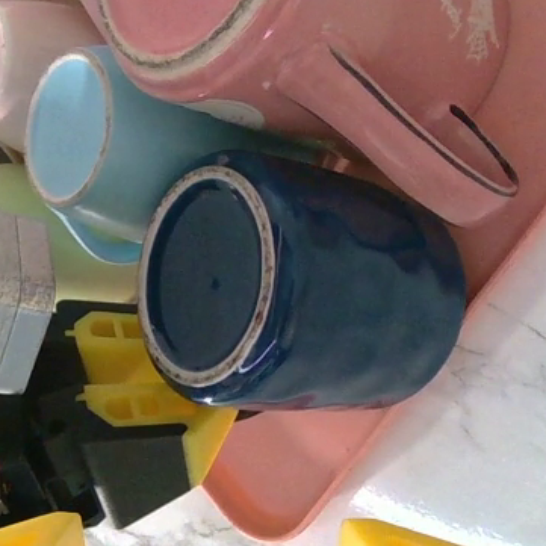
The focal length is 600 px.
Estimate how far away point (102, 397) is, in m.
0.20
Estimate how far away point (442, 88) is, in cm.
19.1
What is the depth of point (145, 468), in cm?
20.6
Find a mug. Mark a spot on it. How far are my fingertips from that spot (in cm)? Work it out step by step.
Where the fingertips would meet: pixel (212, 544), depth ≈ 9.3 cm
Mug: pixel (313, 295), depth ≈ 16.8 cm
Forward = object depth - fingertip depth = 16.8 - 9.3 = 7.5 cm
Right of the fingertips ≈ 2.9 cm
Down from the fingertips ≈ -4.1 cm
Distance = √(forward² + right² + down²) = √(7.5² + 2.9² + (-4.1)²) = 9.0 cm
